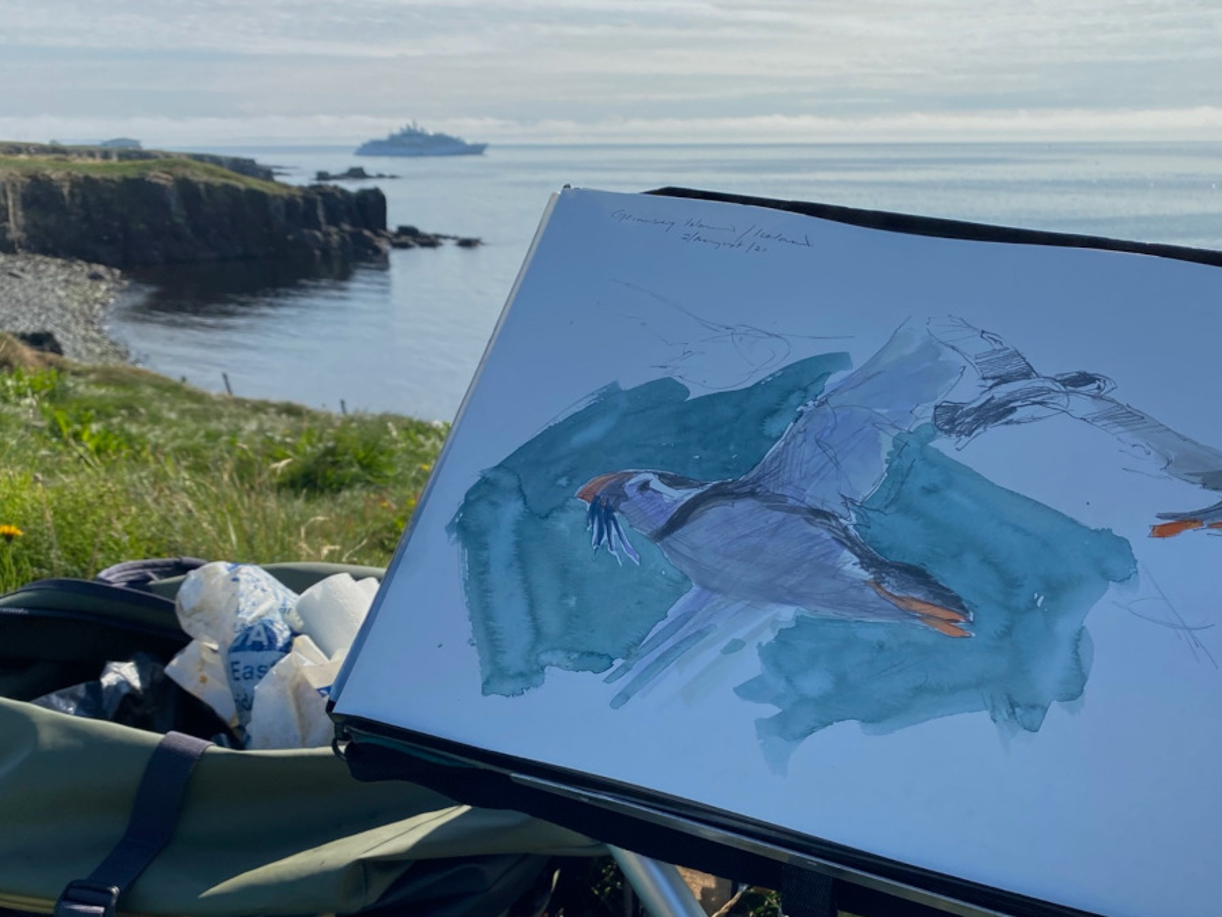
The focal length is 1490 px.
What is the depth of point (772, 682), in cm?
50.0
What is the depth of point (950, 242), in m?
0.57
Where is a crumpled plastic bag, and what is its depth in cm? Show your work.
Pixel: (232, 636)
Opposite edges: (217, 713), (245, 563)
Apparent size = √((245 − 217)² + (713 − 563)²) = 153 px
Real size ≈ 7.4 cm
Distance = focal length × real size ÷ apparent size = 1490 × 7.4 ÷ 153 = 72.1 cm
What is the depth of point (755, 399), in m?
0.57
